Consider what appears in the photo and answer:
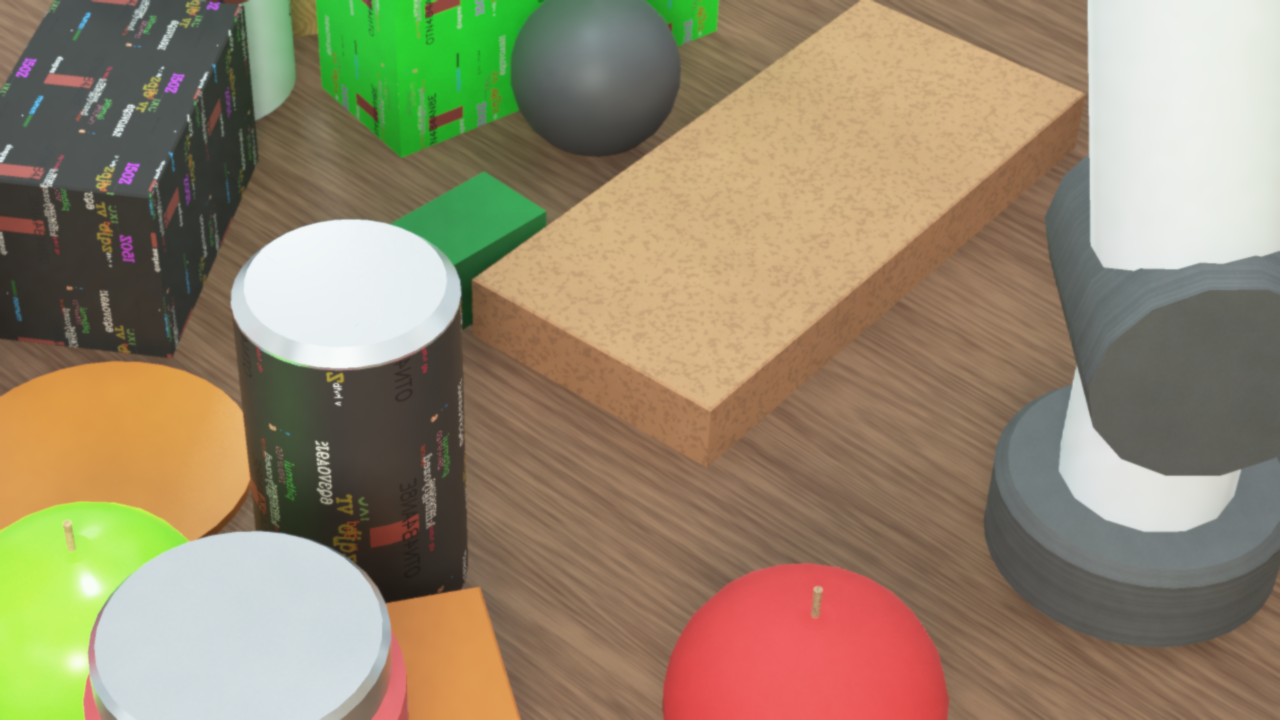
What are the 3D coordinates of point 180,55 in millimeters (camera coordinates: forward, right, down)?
(849, -166, -110)

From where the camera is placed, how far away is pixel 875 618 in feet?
2.139

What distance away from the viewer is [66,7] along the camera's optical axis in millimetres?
871

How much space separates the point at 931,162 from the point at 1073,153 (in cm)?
8.4

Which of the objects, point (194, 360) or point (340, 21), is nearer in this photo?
point (194, 360)

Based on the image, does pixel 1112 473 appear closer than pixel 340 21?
Yes

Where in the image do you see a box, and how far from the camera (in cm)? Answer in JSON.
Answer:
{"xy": [775, 227], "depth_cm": 85.7}

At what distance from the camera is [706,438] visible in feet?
2.596

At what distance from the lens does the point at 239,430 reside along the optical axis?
31.56 inches

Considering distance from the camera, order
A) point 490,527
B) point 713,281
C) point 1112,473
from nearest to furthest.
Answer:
point 1112,473 < point 490,527 < point 713,281

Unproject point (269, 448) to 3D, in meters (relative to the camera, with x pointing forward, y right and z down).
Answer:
(0.688, -0.108, 0.026)

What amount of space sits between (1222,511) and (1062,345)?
128 millimetres

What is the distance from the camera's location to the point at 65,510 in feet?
2.223

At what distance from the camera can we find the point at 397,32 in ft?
2.917

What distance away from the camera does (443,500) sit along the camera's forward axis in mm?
711

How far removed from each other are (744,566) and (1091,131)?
0.190 metres

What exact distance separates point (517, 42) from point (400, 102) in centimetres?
5.1

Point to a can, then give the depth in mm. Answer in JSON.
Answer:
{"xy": [357, 400], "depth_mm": 664}

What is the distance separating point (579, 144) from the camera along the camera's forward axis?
905mm
